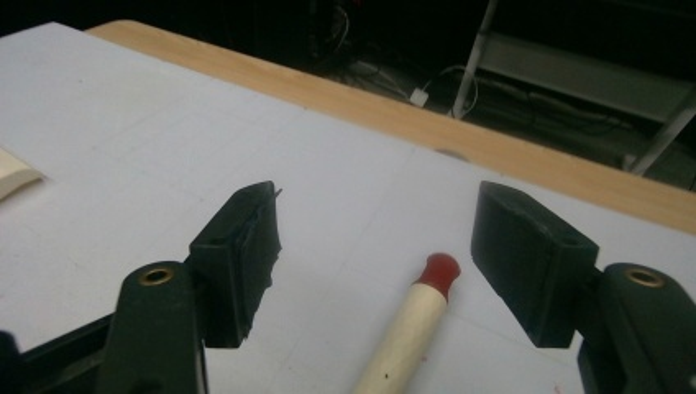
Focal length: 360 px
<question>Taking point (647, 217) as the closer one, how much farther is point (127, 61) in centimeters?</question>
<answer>10.1 cm.</answer>
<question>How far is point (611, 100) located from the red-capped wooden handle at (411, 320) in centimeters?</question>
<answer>152.8 cm.</answer>
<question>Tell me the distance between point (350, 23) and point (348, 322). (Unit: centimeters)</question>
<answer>178.3 cm.</answer>
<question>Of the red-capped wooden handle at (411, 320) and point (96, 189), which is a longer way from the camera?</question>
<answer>Point (96, 189).</answer>
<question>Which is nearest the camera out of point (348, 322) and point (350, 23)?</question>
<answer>Point (348, 322).</answer>
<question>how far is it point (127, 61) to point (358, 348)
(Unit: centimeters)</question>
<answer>41.8 cm.</answer>
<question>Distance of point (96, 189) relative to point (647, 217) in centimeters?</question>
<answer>45.8 cm.</answer>
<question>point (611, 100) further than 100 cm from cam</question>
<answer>Yes.</answer>
